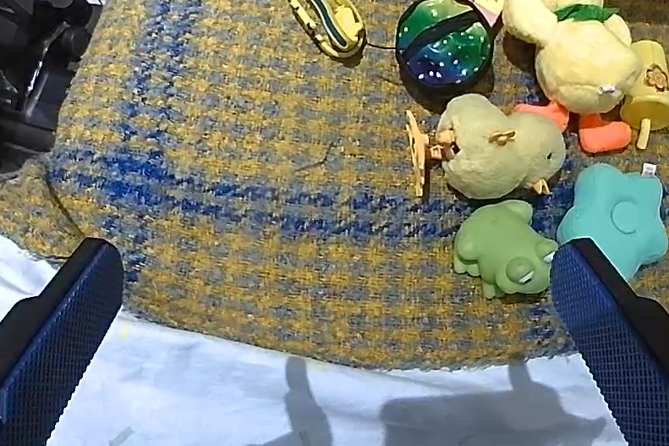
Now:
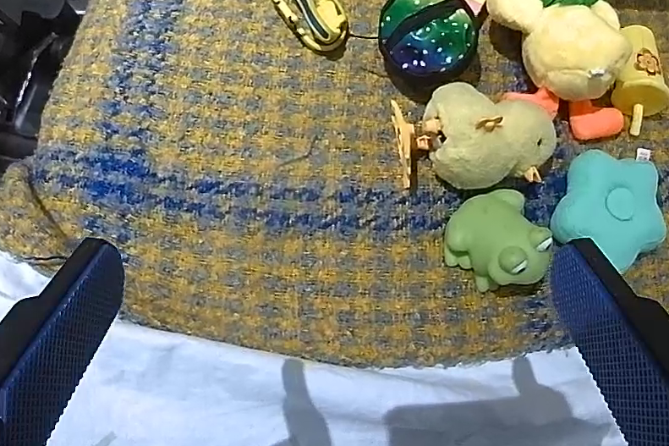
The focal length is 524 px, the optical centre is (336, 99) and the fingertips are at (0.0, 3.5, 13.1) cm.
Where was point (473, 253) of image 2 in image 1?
[481, 262]
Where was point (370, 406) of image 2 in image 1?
[377, 406]
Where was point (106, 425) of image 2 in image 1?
[123, 421]
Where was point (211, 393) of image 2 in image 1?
[227, 391]
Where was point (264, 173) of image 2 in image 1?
[280, 178]
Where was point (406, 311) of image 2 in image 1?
[415, 316]
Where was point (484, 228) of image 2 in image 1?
[493, 238]
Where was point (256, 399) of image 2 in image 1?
[270, 397]
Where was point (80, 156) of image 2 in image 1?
[98, 156]
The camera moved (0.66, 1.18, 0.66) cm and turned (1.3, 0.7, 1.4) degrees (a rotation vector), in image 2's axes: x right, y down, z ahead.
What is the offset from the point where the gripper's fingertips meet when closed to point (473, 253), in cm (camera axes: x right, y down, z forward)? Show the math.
Match in image 1: (481, 262)
Lens distortion: too large to triangulate
Estimated depth: about 27.0 cm
Right of the camera: about 7.4 cm
Down from the camera: about 8.4 cm
Offset = (right, down, depth) - fingertips = (7.4, 8.4, 27.0) - (0.0, 3.5, 13.1) = (7.4, 4.9, 13.9) cm
Between the fingers? no
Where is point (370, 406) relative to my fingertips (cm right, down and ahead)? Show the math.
Match in image 1: (377, 406)
Lens distortion: too large to triangulate
Estimated depth: about 23.8 cm
Right of the camera: about 1.7 cm
Down from the camera: about 15.9 cm
Offset = (right, down, depth) - fingertips = (1.7, 15.9, 23.8) - (0.0, 3.5, 13.1) = (1.7, 12.4, 10.7) cm
Between the fingers? no
